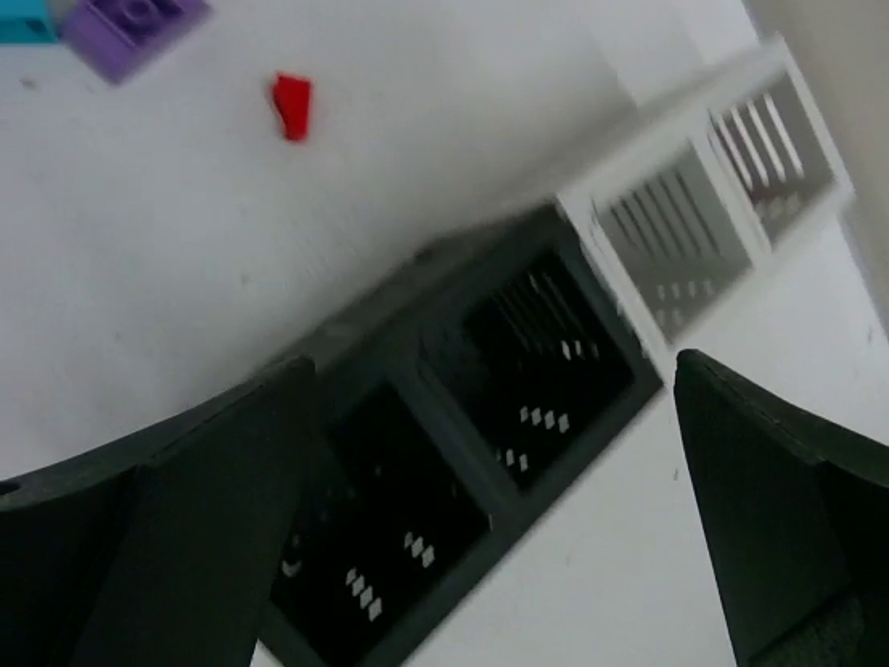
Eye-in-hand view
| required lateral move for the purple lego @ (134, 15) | left |
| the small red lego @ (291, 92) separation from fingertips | 10.0 in |
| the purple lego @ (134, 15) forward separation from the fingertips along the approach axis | 8.4 in |
